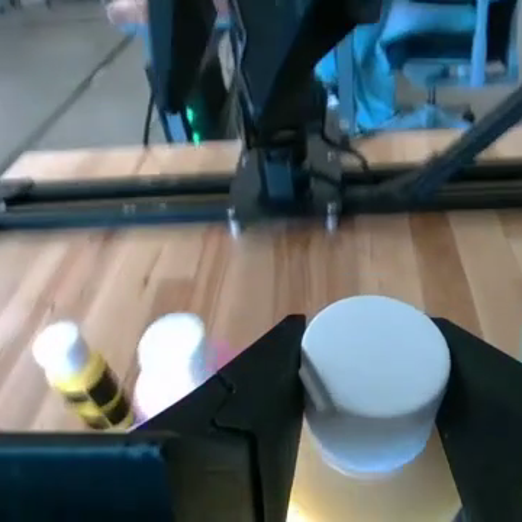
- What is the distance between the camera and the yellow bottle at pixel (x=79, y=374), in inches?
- 11.7 in.
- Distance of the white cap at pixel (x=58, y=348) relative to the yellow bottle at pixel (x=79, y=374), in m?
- 0.022 m.
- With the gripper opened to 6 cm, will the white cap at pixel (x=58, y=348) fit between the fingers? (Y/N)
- Y.
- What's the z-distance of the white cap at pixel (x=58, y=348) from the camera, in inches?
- 11.2 in.
